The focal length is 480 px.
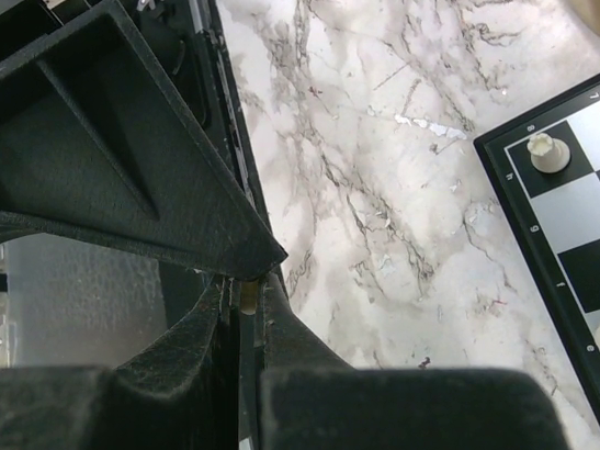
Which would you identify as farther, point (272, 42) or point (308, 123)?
point (272, 42)

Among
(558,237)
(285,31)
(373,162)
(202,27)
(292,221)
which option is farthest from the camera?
(202,27)

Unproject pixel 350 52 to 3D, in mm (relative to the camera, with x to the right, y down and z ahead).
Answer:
(38, -133, 368)

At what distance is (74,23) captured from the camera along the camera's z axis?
0.362 feet

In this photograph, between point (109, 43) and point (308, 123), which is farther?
point (308, 123)

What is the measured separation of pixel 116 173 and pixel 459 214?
230 mm

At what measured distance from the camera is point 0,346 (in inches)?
27.30

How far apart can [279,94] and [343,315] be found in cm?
19.4

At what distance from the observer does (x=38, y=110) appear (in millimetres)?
122

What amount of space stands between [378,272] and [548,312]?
10.8 cm

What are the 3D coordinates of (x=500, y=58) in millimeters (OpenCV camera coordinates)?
(122, -102, 298)

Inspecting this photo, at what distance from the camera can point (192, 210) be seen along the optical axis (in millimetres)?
128

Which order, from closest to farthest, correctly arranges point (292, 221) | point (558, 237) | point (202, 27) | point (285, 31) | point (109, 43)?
1. point (109, 43)
2. point (558, 237)
3. point (292, 221)
4. point (285, 31)
5. point (202, 27)

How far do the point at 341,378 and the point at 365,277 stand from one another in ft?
1.01

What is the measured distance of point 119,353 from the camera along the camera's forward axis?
1.645 feet

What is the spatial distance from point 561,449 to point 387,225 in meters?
0.30

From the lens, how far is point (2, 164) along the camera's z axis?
12.1cm

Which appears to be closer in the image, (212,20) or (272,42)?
(272,42)

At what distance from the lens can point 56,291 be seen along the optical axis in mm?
607

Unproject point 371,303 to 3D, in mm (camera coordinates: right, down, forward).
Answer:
(48, 54, 331)

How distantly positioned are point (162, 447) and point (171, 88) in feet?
0.31

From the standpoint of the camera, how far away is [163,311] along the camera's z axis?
0.46m

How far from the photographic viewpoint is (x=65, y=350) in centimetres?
57.4
